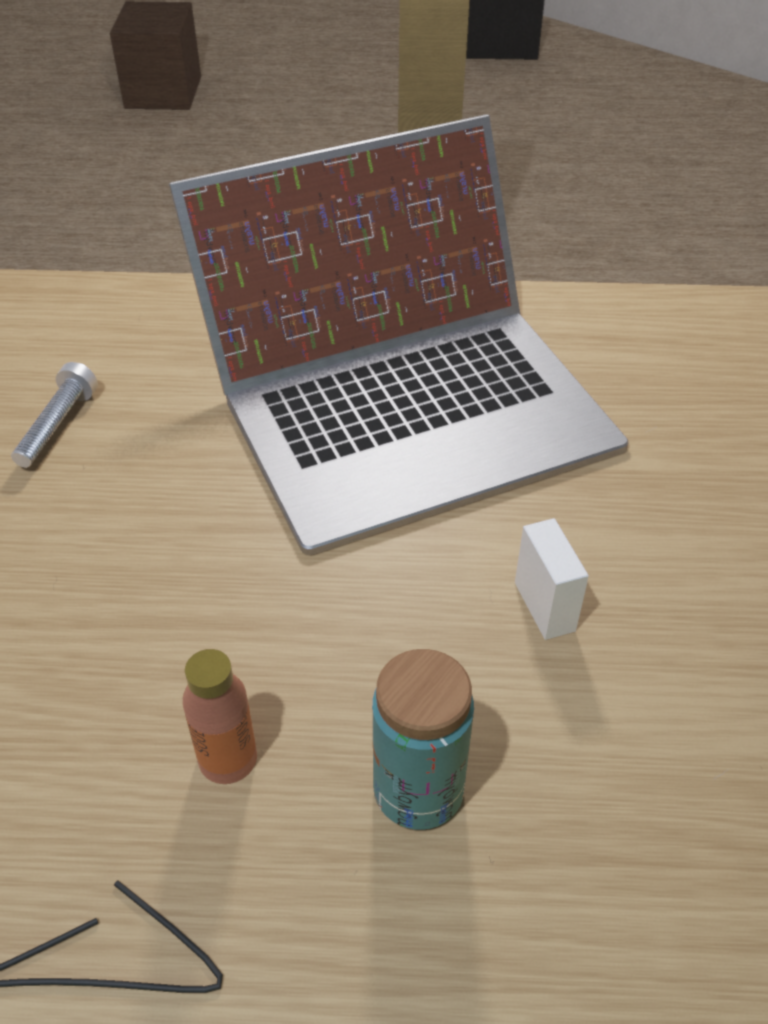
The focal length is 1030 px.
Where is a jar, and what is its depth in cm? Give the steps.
Location: (421, 737)
Opposite edges: (373, 739), (470, 739)
Size in pixels = 470 − 373 = 97 px
Actual size ≈ 6.1 cm
Depth = focal length × actual size / size in pixels = 1030 × 6.1 / 97 = 64.8 cm
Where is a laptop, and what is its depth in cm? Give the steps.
Location: (380, 333)
Opposite edges: (337, 147), (455, 507)
Size in pixels = √((455 − 337)² + (507 − 147)²) = 379 px
Actual size ≈ 36.9 cm
Depth = focal length × actual size / size in pixels = 1030 × 36.9 / 379 = 100.3 cm
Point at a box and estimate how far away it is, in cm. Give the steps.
Location: (550, 578)
Opposite edges: (523, 526), (576, 627)
Size in pixels = √((576 − 523)² + (627 − 526)²) = 114 px
Actual size ≈ 9.2 cm
Depth = focal length × actual size / size in pixels = 1030 × 9.2 / 114 = 83.1 cm
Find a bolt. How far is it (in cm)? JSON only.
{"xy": [47, 422], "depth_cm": 96.3}
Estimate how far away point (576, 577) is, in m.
0.779
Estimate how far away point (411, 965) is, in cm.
65.8
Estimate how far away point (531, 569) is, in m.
0.819
